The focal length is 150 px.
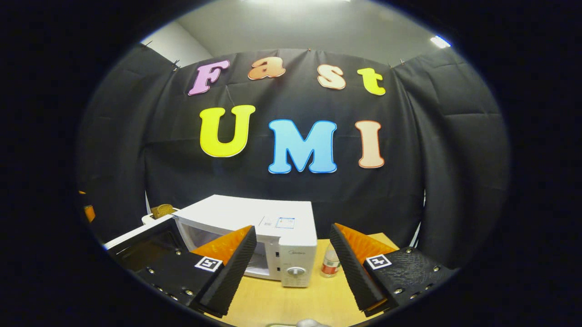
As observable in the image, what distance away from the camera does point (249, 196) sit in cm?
69.8

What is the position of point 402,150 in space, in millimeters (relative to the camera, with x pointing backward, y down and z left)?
(-693, -113, -670)

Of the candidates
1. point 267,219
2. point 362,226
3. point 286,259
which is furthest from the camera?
point 362,226

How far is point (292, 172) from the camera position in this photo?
700mm

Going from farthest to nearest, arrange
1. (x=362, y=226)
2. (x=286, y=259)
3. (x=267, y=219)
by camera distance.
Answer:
1. (x=362, y=226)
2. (x=267, y=219)
3. (x=286, y=259)

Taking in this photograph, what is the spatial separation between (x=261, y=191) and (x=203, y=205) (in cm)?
32.6

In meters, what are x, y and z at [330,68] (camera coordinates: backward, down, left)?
(-0.717, -0.731, -0.248)

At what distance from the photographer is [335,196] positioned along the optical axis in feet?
2.27

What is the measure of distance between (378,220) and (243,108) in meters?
1.04

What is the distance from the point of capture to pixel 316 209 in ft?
2.27

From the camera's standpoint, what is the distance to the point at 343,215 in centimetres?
68.4

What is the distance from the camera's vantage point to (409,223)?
65.8cm

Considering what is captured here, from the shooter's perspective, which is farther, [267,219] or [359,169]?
[359,169]

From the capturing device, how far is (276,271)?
0.28 metres

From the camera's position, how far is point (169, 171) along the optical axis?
63.1 cm

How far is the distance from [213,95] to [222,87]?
2.92 inches

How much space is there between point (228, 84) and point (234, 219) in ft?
2.78

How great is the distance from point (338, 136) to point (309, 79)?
429mm

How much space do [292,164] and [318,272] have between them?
0.54m

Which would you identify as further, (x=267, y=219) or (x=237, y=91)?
(x=237, y=91)

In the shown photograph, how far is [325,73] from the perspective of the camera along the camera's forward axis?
716 millimetres

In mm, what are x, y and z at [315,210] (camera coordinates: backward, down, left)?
(-691, 250, -118)

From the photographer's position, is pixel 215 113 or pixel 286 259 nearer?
pixel 286 259
